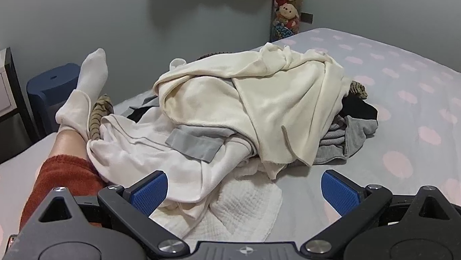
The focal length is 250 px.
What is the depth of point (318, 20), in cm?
220.7
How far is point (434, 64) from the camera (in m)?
1.000
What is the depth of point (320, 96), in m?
0.450
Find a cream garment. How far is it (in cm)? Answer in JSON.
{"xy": [284, 112], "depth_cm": 39.5}
